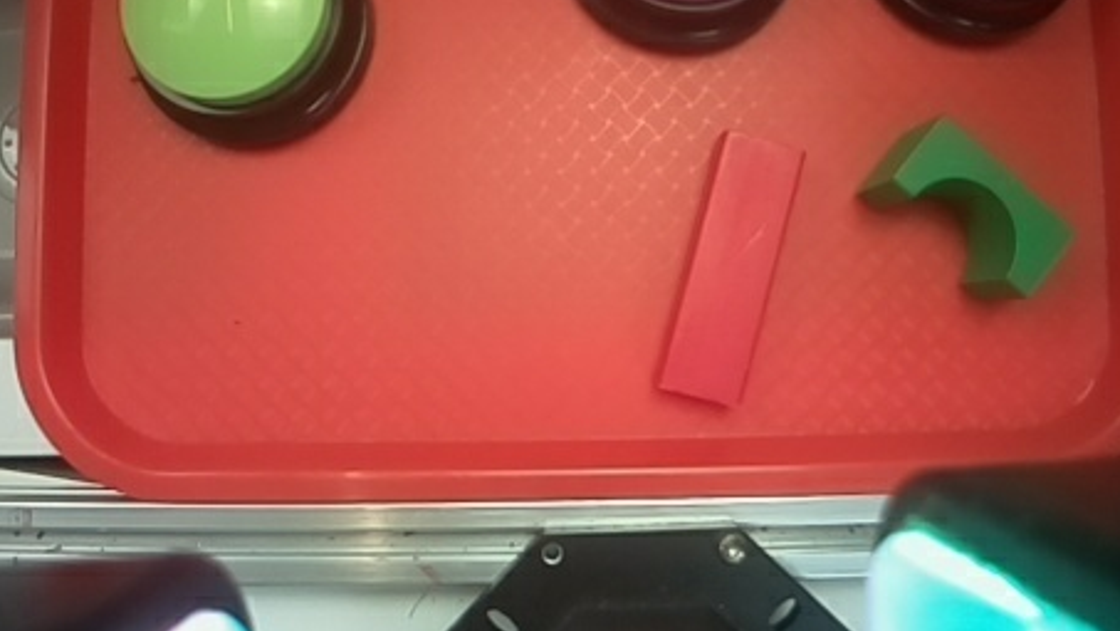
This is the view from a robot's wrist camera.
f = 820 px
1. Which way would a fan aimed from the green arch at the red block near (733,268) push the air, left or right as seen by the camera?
Left.
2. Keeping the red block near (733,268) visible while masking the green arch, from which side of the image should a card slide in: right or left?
Right.
